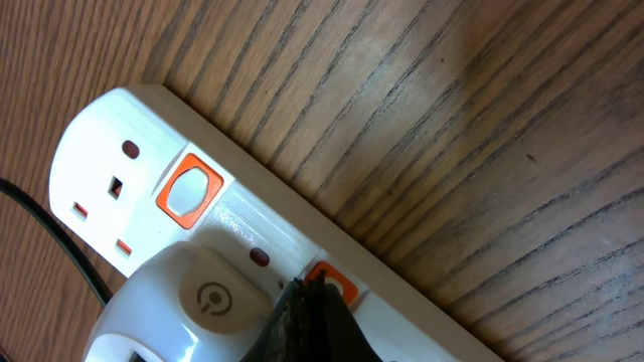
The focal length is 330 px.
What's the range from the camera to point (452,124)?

It's roughly 9.7 cm from the lens.

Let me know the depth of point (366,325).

I'd say 10.2 cm.

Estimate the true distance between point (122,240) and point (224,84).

Straight line: 7.0 cm.

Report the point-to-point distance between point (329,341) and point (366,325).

It comes to 4.6 cm.

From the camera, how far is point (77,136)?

It's 11.1 cm away.

